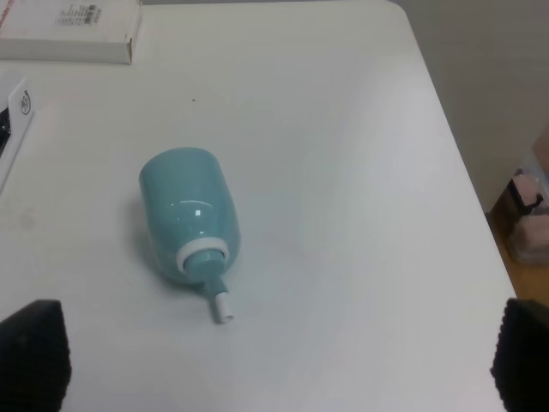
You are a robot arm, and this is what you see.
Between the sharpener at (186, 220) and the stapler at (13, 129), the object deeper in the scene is the stapler.
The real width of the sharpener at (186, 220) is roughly 6.2 centimetres.
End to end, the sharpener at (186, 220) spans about 11.4 centimetres.
